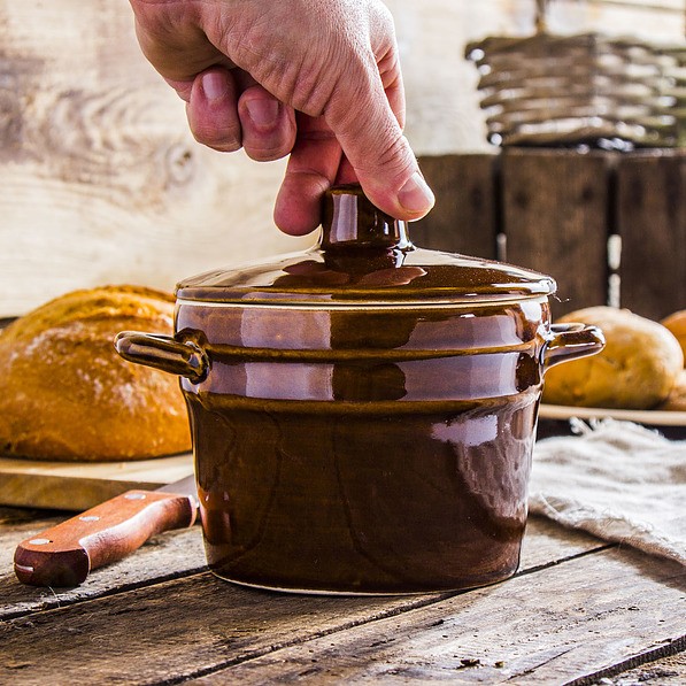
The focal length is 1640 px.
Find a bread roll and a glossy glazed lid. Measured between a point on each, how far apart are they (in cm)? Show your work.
Bread roll: pixel (618, 364), depth ≈ 111.9 cm
Glossy glazed lid: pixel (367, 268), depth ≈ 70.3 cm
Gap across the image ≈ 18.4 cm
Depth gap = 111.9 − 70.3 = 41.6 cm
Straight-line distance = √(gap across the image² + depth gap²) = √(18.4² + 41.6²) = 45.5 cm
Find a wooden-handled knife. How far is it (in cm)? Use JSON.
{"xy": [103, 534], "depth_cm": 75.9}
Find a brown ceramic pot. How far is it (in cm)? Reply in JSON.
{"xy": [362, 407], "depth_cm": 68.3}
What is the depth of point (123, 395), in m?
0.984
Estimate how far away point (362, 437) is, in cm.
68.7
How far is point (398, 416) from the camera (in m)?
0.687
